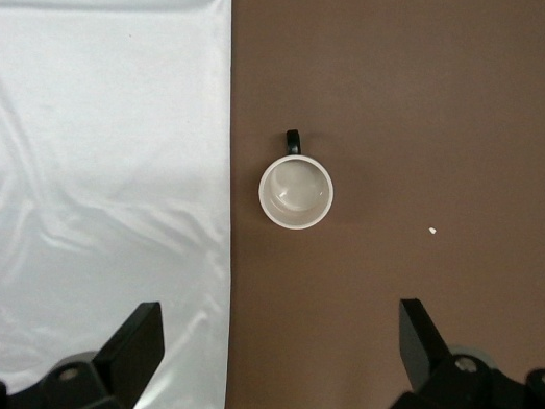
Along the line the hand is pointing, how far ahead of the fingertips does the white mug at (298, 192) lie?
Approx. 17.3 in.
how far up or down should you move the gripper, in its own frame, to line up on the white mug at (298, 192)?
Down 1.6 in.
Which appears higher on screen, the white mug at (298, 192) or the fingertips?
The white mug at (298, 192).
